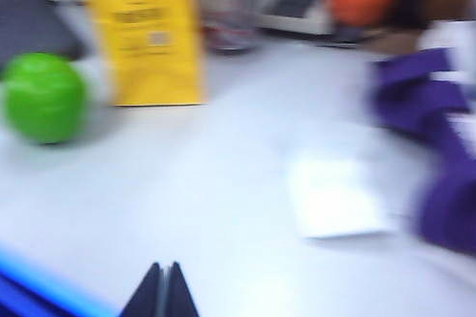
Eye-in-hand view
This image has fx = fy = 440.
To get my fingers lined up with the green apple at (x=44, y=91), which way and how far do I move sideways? Left 13.2 cm.
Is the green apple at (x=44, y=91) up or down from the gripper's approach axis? Down.
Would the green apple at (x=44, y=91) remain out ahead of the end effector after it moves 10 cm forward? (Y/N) Y.
